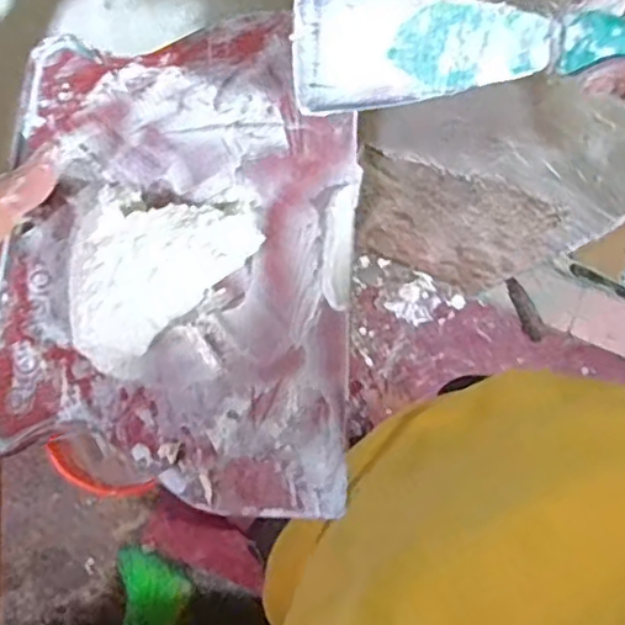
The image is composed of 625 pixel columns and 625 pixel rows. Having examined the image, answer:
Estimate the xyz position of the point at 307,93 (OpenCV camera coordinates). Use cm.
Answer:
(-0.2, -8.7, 28.1)

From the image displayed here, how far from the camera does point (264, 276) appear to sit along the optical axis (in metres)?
0.29

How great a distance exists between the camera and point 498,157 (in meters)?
0.70

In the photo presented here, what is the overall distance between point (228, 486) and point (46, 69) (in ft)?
0.64

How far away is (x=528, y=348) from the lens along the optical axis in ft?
4.69

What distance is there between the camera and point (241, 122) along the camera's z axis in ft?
1.00

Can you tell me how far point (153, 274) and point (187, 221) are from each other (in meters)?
0.03

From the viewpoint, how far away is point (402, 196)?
978 millimetres

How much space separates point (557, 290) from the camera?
1.46 meters

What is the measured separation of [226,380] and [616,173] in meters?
0.49

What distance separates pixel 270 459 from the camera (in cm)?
27.4

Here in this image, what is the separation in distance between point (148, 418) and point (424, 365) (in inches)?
46.48

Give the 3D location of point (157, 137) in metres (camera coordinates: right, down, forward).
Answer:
(-0.065, -0.076, 0.307)

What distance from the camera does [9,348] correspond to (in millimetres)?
288

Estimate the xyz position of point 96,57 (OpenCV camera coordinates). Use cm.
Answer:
(-9.4, -11.3, 31.6)

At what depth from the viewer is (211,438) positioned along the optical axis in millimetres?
277
